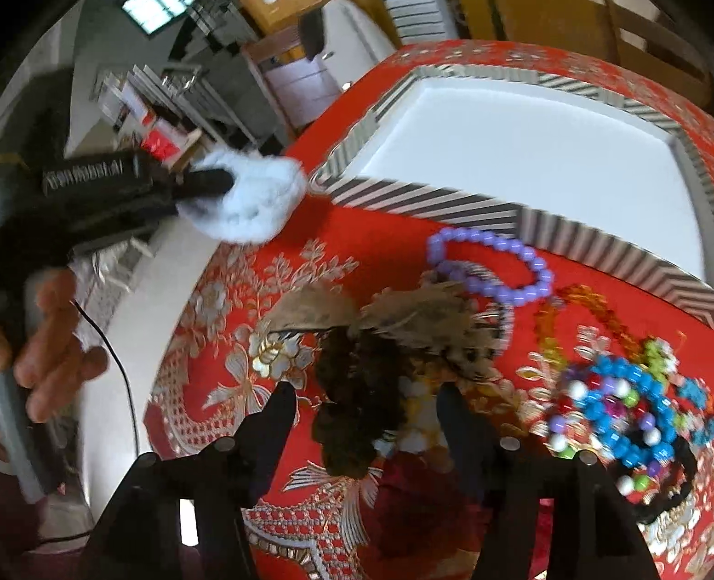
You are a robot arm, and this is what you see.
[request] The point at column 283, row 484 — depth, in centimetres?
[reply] 14.1 cm
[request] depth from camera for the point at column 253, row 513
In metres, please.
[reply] 0.137 m
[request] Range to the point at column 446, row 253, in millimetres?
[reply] 169 mm
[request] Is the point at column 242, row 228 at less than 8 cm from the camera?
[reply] no
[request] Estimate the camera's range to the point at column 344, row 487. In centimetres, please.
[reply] 12.8 cm
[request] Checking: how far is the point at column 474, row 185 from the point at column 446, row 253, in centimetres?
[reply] 6.3 cm
